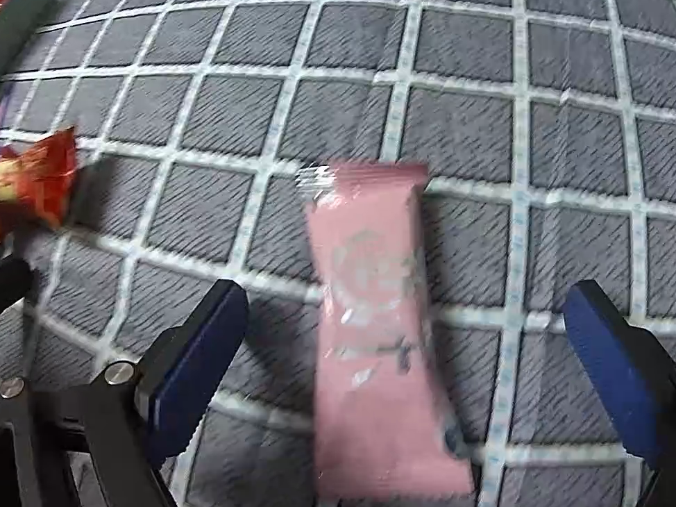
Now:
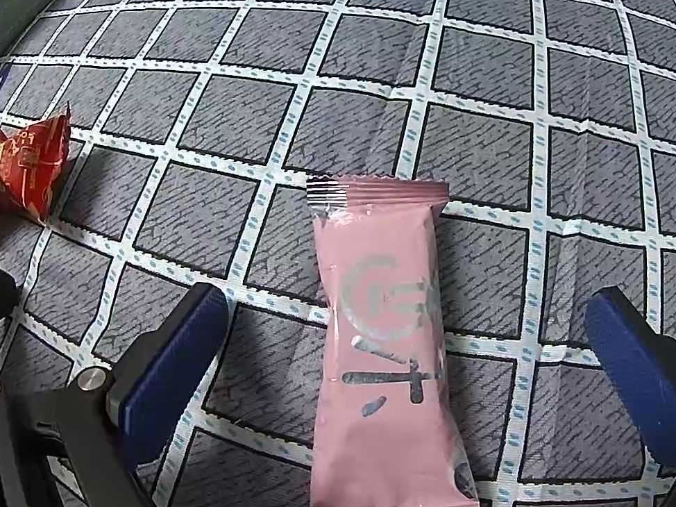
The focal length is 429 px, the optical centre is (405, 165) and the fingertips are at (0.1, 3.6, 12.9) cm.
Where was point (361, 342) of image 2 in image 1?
[351, 317]
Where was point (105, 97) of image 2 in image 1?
[107, 105]
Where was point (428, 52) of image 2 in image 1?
[409, 34]
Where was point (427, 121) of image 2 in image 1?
[410, 103]
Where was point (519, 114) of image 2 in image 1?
[500, 88]
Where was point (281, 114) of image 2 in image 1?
[272, 107]
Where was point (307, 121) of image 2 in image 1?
[297, 112]
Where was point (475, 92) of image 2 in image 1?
[456, 70]
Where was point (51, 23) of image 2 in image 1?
[48, 38]
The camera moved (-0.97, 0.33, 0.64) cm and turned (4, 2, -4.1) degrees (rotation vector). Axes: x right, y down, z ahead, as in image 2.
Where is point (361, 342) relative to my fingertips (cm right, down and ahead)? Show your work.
Match in image 1: (351, 317)
Lens distortion: small
Corrected for the turn = (351, 317) rotated by (-4, -2, 4.1) degrees = (322, 348)
Disparity in x = 322 - 361 = -39 px
Pixels from centre = 322 - 405 = -83 px
Depth = (focal length * move right - pixels from centre * move ahead) / disparity = (429 * (-0.97) - (-83) * 0.64) / (-39) = (-416.13 - (-53.12)) / (-39) = -363.01 / (-39) = 9.3 cm
Right of the camera: about -1.0 cm
Down from the camera: about 4.1 cm
Offset = (right, down, depth) - fingertips = (-1.0, 4.1, 9.3) - (0.1, 3.6, 12.9) = (-1.1, 0.5, -3.6) cm
Is that point where the fingertips would close? maybe
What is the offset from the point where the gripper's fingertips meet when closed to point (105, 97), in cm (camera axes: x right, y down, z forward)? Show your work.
Match in image 1: (107, 105)
Lens distortion: too large to triangulate
Estimated depth: about 15.1 cm
Right of the camera: about -13.1 cm
Down from the camera: about -2.9 cm
Offset = (right, down, depth) - fingertips = (-13.1, -2.9, 15.1) - (0.1, 3.6, 12.9) = (-13.2, -6.5, 2.2) cm
Is that point where the fingertips would close? no
